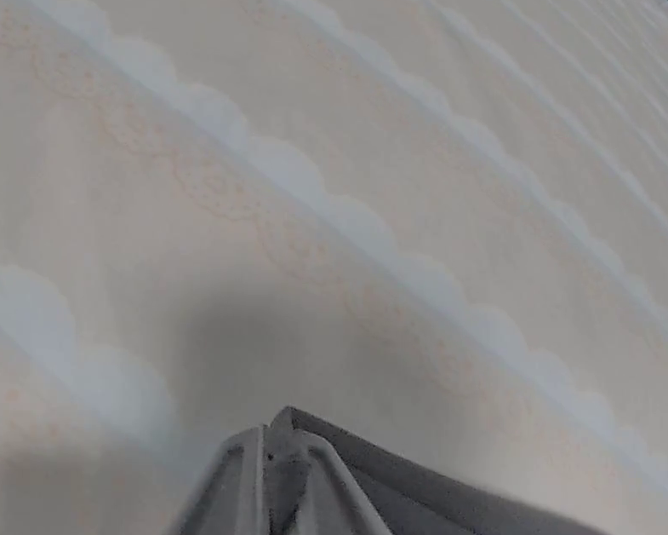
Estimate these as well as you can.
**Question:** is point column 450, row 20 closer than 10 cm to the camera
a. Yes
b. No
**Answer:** b. No

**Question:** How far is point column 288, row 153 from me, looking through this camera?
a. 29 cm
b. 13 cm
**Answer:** b. 13 cm

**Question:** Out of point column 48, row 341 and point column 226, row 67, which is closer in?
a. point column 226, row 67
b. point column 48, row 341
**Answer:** b. point column 48, row 341

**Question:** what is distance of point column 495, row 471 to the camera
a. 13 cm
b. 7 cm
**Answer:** a. 13 cm

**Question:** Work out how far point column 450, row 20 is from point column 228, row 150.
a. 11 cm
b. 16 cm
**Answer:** b. 16 cm

